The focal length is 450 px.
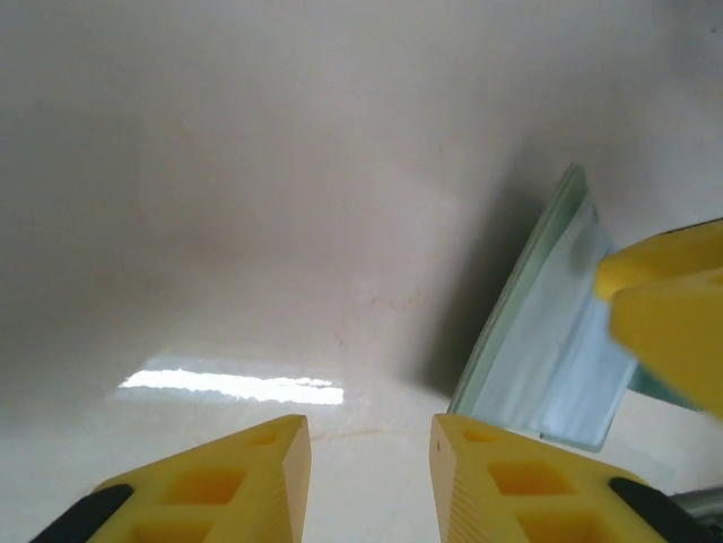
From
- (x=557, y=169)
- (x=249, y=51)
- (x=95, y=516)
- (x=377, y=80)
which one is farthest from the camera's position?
(x=557, y=169)

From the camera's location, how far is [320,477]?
0.157 m

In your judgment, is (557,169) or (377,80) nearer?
(377,80)

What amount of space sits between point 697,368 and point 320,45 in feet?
0.418

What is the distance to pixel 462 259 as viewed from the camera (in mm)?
169

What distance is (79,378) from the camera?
4.31 inches

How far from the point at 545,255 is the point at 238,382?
4.64 inches

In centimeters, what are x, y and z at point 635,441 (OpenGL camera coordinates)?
(17.8, -11.1, -28.6)

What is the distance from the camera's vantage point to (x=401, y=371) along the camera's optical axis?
0.165 metres

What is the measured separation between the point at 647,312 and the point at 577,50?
11.8 cm

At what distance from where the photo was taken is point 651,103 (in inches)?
8.38

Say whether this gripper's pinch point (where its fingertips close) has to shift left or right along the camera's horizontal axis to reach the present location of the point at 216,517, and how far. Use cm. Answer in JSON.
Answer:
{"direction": "left", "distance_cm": 2.1}

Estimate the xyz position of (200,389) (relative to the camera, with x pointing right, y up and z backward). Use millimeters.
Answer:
(-46, -34, -126)

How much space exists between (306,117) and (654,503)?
0.114m

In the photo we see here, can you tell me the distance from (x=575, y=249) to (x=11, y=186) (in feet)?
0.621

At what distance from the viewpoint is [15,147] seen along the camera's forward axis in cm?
9.4

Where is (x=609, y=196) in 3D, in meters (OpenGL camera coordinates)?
(0.118, 0.036, -0.211)

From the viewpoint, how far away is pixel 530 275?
164mm

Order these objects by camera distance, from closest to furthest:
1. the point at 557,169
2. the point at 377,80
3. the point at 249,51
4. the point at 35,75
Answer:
the point at 35,75 → the point at 249,51 → the point at 377,80 → the point at 557,169

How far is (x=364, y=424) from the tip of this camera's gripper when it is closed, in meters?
0.071

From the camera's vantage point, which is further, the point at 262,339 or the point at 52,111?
the point at 262,339

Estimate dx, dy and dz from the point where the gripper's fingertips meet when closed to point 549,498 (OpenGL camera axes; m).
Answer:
(0.024, 0.004, 0.034)

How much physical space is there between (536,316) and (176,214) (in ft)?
0.463

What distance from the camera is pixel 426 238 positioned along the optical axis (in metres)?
0.158

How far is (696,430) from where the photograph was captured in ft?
1.107

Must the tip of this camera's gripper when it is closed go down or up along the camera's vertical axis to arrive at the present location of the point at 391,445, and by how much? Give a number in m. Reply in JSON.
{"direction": "down", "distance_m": 0.032}

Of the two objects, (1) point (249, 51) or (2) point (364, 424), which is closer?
(1) point (249, 51)
